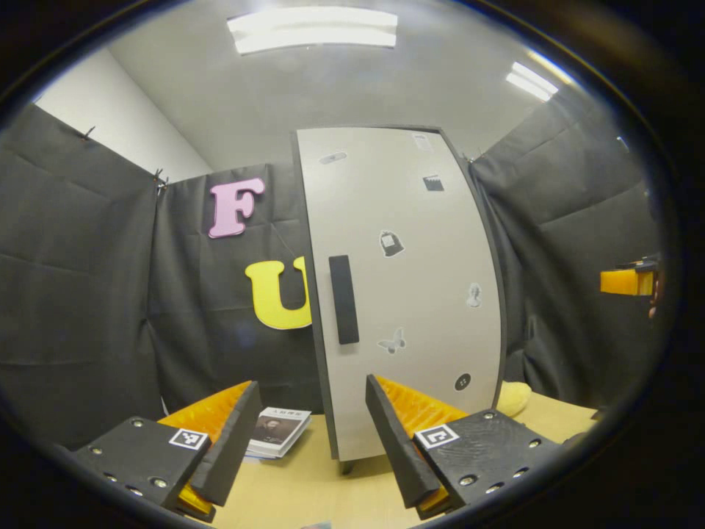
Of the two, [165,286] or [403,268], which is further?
[165,286]

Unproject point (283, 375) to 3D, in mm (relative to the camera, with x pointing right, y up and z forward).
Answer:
(-264, -520, 838)

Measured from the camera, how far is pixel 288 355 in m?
0.859

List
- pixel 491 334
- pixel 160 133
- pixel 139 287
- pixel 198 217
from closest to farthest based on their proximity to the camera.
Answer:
pixel 491 334, pixel 139 287, pixel 198 217, pixel 160 133

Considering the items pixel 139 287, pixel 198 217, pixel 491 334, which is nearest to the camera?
pixel 491 334

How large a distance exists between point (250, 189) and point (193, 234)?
0.385 metres

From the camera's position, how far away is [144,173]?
2.716ft

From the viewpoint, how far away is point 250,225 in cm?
99.3

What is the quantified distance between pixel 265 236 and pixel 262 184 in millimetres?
326

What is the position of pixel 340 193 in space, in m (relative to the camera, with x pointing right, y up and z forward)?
(-0.021, 0.166, 0.465)

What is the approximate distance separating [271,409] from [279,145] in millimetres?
2411

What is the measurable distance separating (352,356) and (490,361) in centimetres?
29.8

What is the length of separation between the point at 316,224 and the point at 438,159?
37.4 cm

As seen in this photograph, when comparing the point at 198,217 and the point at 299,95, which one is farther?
the point at 299,95

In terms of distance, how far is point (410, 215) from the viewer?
46.9cm

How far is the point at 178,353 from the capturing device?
0.758 metres

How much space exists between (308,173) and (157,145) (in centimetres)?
215.2

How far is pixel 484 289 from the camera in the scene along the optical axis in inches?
17.20

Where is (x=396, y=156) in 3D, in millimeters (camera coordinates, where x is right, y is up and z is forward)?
(118, 292, 509)

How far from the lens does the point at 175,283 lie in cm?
82.7

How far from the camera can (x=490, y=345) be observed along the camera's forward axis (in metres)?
0.404

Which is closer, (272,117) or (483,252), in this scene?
(483,252)

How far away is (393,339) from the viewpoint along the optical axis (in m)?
0.411
